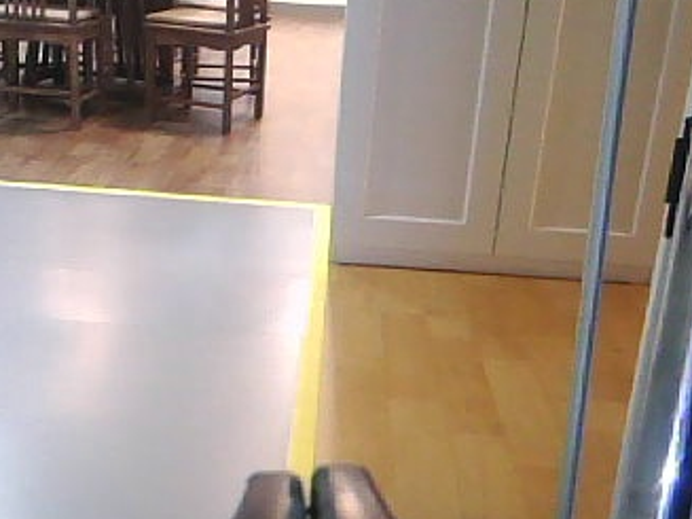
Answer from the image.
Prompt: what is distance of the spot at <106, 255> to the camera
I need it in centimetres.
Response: Roughly 303.2 centimetres.

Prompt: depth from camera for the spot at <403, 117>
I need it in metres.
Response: About 2.910 metres.

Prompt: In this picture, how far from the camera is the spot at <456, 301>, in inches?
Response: Roughly 111.6 inches.

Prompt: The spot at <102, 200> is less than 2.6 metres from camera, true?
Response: No

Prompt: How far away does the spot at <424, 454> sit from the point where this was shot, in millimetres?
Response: Roughly 2072 millimetres.

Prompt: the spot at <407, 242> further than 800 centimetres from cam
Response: No

